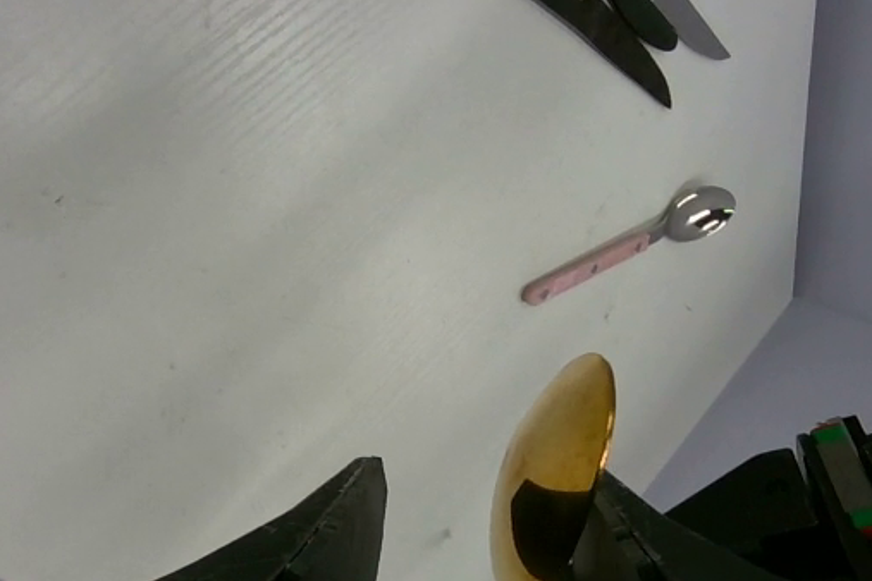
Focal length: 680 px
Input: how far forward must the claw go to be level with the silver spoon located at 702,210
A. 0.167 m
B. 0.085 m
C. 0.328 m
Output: C.
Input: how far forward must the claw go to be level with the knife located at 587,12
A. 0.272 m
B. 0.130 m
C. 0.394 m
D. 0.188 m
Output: A.
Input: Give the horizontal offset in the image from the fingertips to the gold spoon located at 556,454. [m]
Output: 0.015 m to the right
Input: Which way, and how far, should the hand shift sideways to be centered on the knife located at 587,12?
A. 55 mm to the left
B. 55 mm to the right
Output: B.
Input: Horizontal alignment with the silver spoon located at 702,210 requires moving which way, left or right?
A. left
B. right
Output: B.
